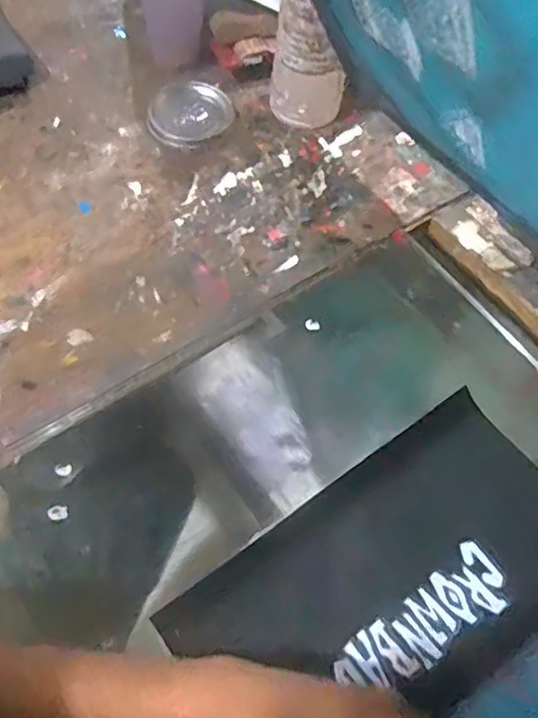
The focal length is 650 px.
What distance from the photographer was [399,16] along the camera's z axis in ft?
1.33

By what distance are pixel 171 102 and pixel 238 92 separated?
0.274ft

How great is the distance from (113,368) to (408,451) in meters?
0.26

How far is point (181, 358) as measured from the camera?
0.59 metres

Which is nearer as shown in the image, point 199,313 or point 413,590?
point 413,590

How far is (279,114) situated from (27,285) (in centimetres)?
33.7

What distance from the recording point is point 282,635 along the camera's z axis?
480 millimetres

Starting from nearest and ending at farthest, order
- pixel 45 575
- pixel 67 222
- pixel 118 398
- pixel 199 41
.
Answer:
pixel 45 575 → pixel 118 398 → pixel 67 222 → pixel 199 41

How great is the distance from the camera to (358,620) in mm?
489

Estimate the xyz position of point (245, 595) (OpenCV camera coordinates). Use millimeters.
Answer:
(-17, 175, 488)

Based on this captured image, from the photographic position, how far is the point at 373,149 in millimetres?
732

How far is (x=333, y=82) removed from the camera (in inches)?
26.83

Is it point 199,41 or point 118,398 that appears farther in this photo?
point 199,41

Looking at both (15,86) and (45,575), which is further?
(15,86)

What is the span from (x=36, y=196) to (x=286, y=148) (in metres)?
0.27

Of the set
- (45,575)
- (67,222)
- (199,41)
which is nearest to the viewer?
(45,575)

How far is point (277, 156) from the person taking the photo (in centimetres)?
70.9

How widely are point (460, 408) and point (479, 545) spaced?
4.33 inches

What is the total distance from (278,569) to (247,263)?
29.2cm

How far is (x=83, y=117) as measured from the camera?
0.70 meters

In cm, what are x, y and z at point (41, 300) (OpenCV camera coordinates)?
(-21.3, -5.4, 59.7)

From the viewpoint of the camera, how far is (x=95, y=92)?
717 mm

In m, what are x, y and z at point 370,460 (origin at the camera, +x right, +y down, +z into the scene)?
(0.083, 0.083, 0.538)
